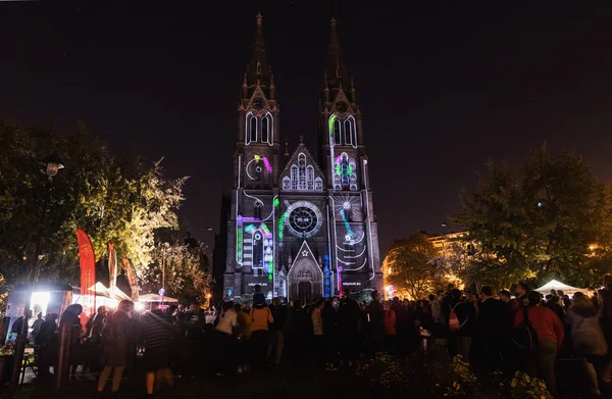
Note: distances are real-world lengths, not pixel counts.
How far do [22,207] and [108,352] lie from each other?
13.6 m

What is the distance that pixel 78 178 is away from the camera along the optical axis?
773 inches

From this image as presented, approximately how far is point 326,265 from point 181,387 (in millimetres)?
36254

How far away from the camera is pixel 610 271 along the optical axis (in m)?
21.9

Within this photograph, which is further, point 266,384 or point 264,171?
point 264,171

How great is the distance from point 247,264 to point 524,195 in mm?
28907

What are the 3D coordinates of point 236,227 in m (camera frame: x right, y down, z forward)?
(-7.68, 3.03, 44.19)

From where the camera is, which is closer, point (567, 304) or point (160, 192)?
point (567, 304)

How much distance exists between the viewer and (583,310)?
7.30m

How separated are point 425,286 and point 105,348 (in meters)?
52.6

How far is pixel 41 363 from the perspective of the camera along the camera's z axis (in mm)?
10109

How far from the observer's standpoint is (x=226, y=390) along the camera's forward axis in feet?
28.7

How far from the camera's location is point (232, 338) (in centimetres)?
1084

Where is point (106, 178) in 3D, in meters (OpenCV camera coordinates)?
(-10.07, -1.08, 20.30)

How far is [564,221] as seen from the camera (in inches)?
864

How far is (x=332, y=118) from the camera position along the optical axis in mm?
51438

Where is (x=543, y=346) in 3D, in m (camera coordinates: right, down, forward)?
(4.09, 2.53, 6.93)

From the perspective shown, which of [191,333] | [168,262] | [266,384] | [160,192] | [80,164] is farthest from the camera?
[168,262]

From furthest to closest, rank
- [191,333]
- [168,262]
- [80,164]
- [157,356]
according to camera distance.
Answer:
1. [168,262]
2. [80,164]
3. [191,333]
4. [157,356]

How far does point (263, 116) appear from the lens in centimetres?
5084

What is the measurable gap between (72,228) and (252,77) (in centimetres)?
3969

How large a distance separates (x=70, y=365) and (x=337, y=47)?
56135 millimetres

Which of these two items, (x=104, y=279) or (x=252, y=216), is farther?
(x=252, y=216)
